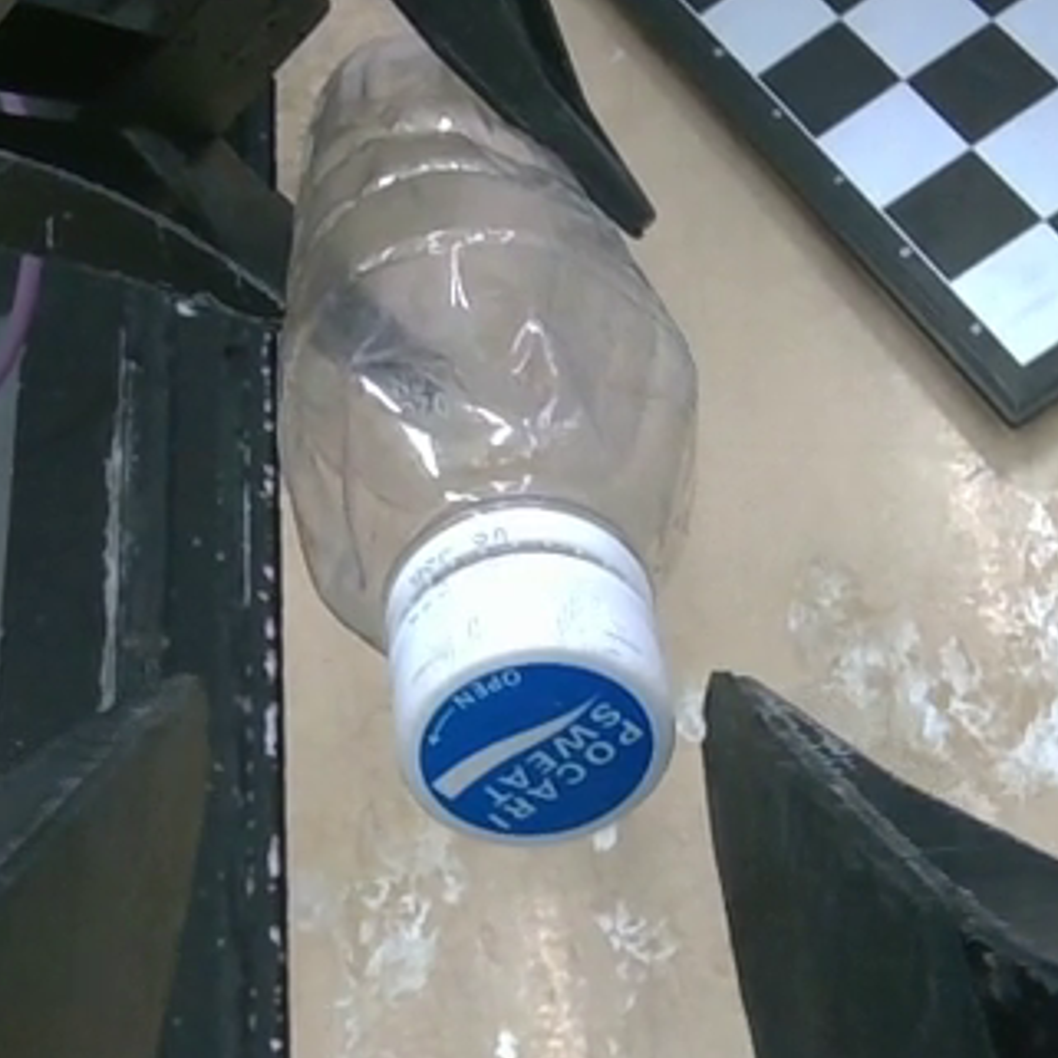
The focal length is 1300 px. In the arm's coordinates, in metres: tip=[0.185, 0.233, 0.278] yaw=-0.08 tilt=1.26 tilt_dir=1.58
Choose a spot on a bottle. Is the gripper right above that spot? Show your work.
Bottle: pixel (489, 383)
Going straight down, the gripper lands at: (449, 706)
Error right in the picture ≈ 0.007 m
Error up in the picture ≈ 0.040 m
Picture right, in the arm's axes = (cos(yaw), sin(yaw)) = (cos(-0.08), sin(-0.08)) = (0.997, -0.080)
Picture up, in the arm's axes = (-sin(yaw), cos(yaw)) = (0.080, 0.997)
Move = error right × picture right + error up × picture up = 0.007 × (0.997, -0.080) + 0.040 × (0.080, 0.997) = (0.010, 0.039) m
Target = tip + move = (0.185, 0.233) + (0.010, 0.039) = (0.195, 0.272) m
Distance to move = √(0.010² + 0.039²) = 0.040 m
Lined up (within 0.02 m)? 0.040 ≥ 0.02, so no
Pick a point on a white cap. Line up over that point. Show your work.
White cap: pixel (535, 720)
Going straight down, the gripper lands at: (449, 706)
Error right in the picture ≈ 0.013 m
Error up in the picture ≈ -0.005 m
Picture right, in the arm's axes = (cos(yaw), sin(yaw)) = (cos(-0.08), sin(-0.08)) = (0.997, -0.080)
Picture up, in the arm's axes = (-sin(yaw), cos(yaw)) = (0.080, 0.997)
Move = error right × picture right + error up × picture up = 0.013 × (0.997, -0.080) + (-0.005) × (0.080, 0.997) = (0.013, -0.006) m
Target = tip + move = (0.185, 0.233) + (0.013, -0.006) = (0.198, 0.227) m
Distance to move = √(0.013² + (-0.006)²) = 0.014 m
Already lined up (within 0.02 m)? 0.014 < 0.02, so yes
